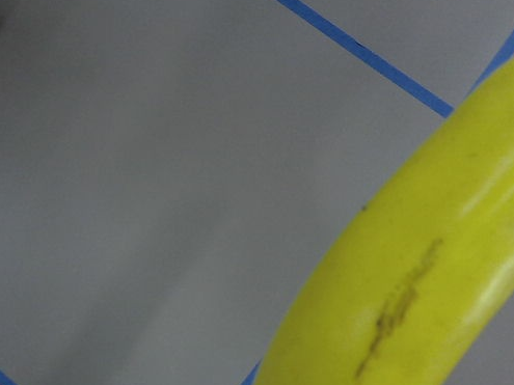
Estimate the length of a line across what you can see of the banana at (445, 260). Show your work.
Real size ~ 3.6 cm
Edges: (369, 201), (501, 304)
Size in the image = sqrt((501 - 369)**2 + (304 - 201)**2) = 167 px
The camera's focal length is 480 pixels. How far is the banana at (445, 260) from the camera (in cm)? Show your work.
Depth = focal length * real size / size in the image = 480 * 3.6 / 167 = 10.3 cm
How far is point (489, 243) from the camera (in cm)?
9.8
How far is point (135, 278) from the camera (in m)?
0.397
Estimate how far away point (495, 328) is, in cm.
36.2
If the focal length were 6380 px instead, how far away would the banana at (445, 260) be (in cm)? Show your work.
Depth = focal length * real size / size in the image = 6380 * 3.6 / 167 = 137.5 cm
